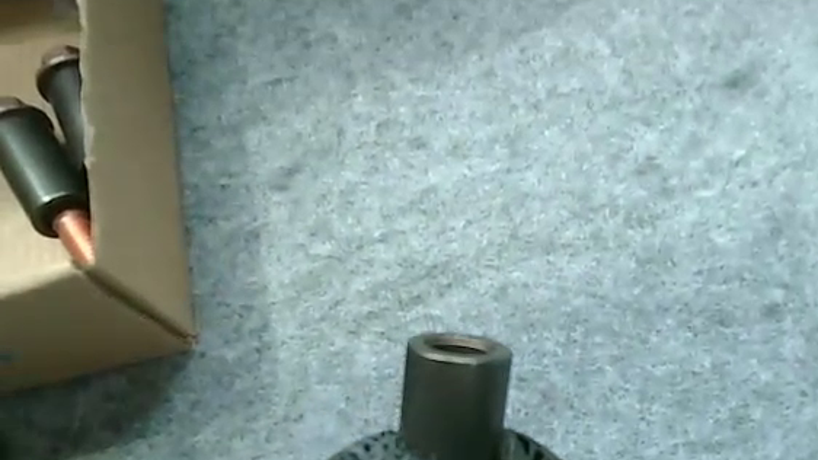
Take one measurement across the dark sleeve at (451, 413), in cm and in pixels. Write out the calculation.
Physical size ≈ 1.7 cm
Edges: (402, 409), (505, 419)
Size in pixels = √((505 - 402)² + (419 - 409)²) = 103 px
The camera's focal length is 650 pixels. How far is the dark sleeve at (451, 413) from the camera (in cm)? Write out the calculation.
Depth = focal length × physical size / size in pixels = 650 × 1.7 / 103 = 10.7 cm
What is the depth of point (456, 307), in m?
0.183
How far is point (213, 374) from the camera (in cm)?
18.1
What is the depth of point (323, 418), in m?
0.175
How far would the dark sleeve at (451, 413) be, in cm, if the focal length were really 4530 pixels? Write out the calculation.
Depth = focal length × physical size / size in pixels = 4530 × 1.7 / 103 = 74.8 cm
